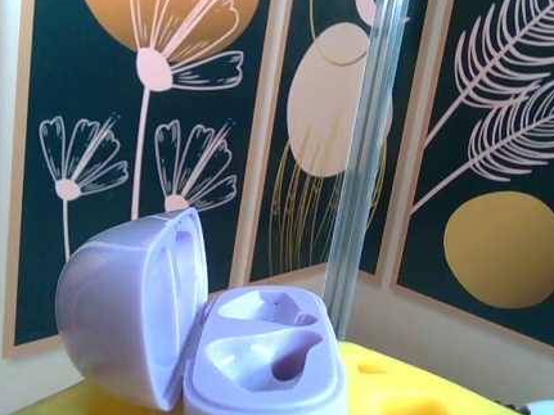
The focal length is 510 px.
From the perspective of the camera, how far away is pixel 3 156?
0.458 meters

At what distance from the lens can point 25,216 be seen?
0.490m

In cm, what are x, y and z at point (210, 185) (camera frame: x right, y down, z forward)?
(-8.8, -2.9, 66.7)

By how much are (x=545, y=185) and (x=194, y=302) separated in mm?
762

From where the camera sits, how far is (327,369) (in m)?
0.066

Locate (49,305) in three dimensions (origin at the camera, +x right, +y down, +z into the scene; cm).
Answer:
(-24.1, 10.4, 53.5)

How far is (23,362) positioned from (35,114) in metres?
0.261

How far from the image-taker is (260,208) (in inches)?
29.74

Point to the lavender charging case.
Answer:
(266, 386)

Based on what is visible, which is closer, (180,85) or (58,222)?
(58,222)

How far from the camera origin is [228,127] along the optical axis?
26.11 inches

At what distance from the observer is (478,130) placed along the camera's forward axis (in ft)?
2.573

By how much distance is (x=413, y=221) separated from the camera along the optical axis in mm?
868

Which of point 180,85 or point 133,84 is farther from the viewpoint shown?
point 180,85

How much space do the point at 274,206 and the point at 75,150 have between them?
0.339 meters

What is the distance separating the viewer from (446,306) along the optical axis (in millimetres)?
843

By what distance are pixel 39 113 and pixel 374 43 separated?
57.7 centimetres

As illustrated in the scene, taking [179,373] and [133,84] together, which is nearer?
[179,373]
